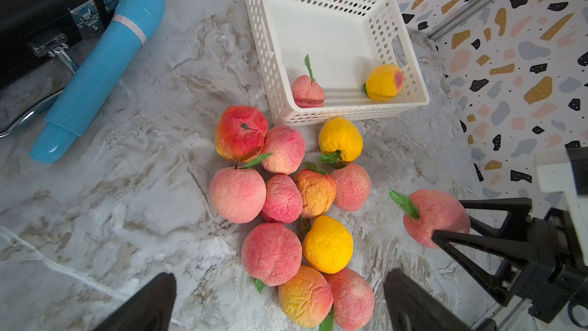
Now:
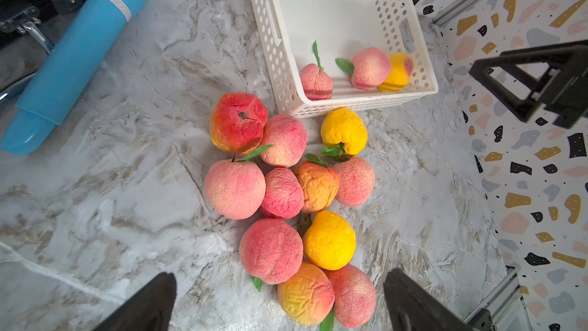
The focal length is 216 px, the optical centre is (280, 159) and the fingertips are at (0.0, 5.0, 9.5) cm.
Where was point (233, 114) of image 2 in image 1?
[236, 125]
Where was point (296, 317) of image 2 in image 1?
[295, 318]
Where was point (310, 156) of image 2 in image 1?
[309, 164]
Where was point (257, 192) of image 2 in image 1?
[258, 197]
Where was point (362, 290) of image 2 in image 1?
[360, 292]
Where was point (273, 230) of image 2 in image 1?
[273, 233]
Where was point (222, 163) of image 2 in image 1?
[226, 170]
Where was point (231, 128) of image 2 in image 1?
[234, 137]
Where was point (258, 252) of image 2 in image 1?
[259, 253]
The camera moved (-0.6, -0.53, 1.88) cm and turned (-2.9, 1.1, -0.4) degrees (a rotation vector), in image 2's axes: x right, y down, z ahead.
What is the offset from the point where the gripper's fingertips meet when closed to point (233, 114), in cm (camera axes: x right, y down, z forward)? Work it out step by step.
Match in image 1: (236, 125)
Lens distortion: small
Corrected for the turn = (236, 125) rotated by (2.9, -1.1, 0.4) degrees = (232, 113)
Shift in x = 232 - 233 = -1 px, too small to triangulate
Estimated depth ≈ 24.5 cm
Right of the camera ≈ -5.3 cm
Down from the camera ≈ -4.8 cm
Offset = (right, down, depth) - fingertips = (-5.3, -4.8, 24.5) - (0.0, 5.0, 9.5) = (-5.3, -9.8, 15.0) cm
Would the fingertips close on that exact spot? no
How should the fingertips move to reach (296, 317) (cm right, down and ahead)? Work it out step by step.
Match in image 1: (295, 318)
Lens distortion: small
Corrected for the turn = (295, 318) rotated by (2.9, -1.1, 0.4) degrees = (289, 302)
Shift in y = 302 - 317 = -15 px
Pixels from centre = 302 - 159 = 143 px
Depth = (focal length · move down - pixels from centre · move ahead) / shift = (216 · (-0.53) - 143 · 1.88) / (-15) = (-114.48 - 268.84) / (-15) = -383.32 / (-15) = 25.6 cm
Right of the camera ≈ 1.9 cm
Down from the camera ≈ 17.5 cm
Offset = (right, down, depth) - fingertips = (1.9, 17.5, 25.6) - (0.0, 5.0, 9.5) = (1.9, 12.5, 16.1) cm
Would the fingertips close on that exact spot? no
